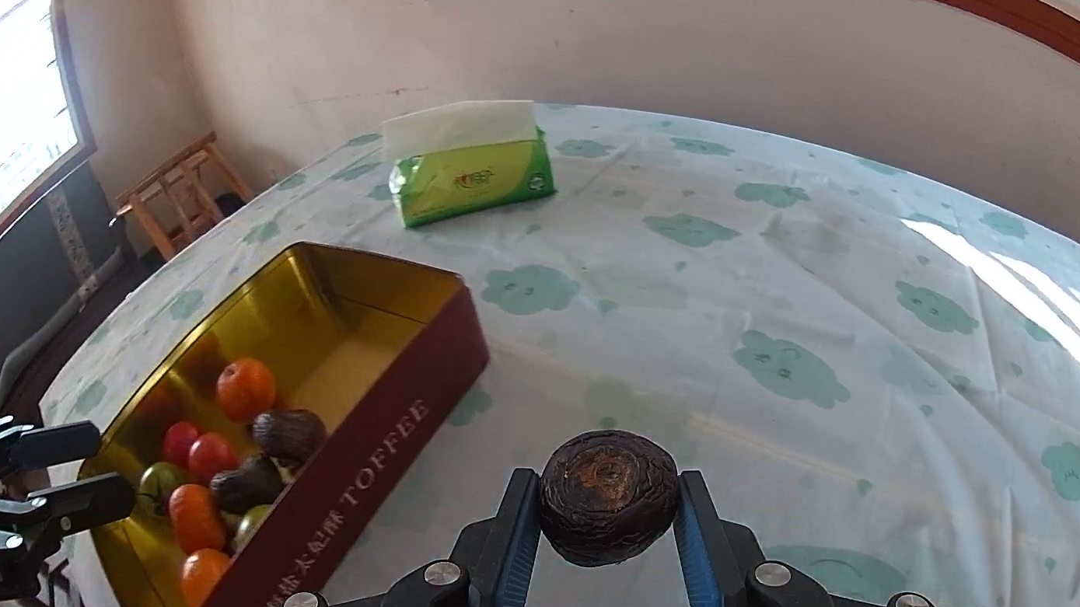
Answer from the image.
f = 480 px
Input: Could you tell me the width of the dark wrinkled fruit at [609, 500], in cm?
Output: roughly 3.3 cm
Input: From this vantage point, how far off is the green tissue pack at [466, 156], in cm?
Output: Depth: 35.0 cm.
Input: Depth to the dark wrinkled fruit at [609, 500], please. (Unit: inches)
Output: Depth: 4.2 in.
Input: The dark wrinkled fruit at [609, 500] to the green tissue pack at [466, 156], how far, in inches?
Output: They're about 13.0 in apart.
